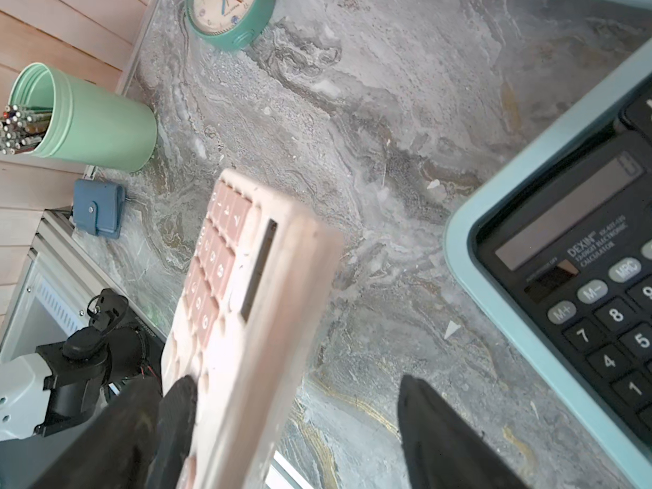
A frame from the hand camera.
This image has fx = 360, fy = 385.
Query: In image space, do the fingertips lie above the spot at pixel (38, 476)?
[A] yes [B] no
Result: A
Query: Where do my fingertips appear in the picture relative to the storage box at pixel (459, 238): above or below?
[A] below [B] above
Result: A
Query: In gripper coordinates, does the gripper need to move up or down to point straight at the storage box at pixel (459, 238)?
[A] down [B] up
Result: A
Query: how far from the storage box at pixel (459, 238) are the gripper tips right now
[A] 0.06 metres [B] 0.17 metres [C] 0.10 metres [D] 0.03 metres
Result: B
